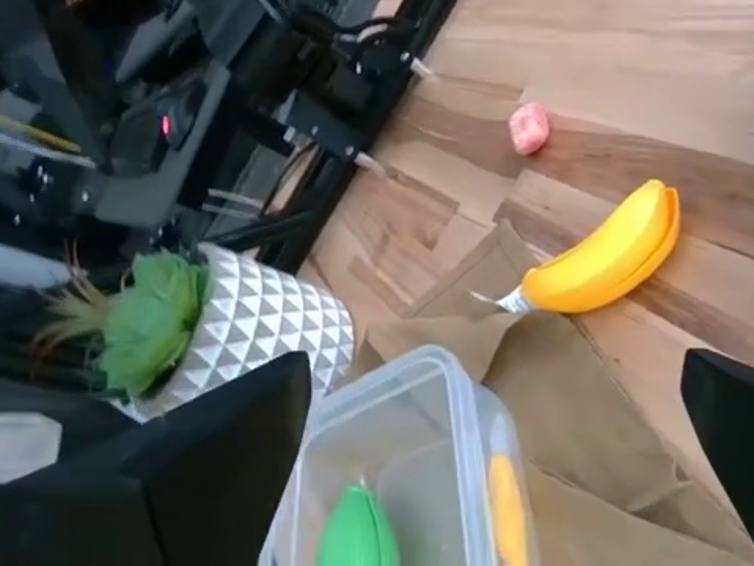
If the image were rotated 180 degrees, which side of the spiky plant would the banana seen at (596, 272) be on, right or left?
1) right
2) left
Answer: 2)
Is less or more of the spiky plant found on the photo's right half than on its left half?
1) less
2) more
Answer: 1)
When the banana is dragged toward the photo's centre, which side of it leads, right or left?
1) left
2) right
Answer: 1)
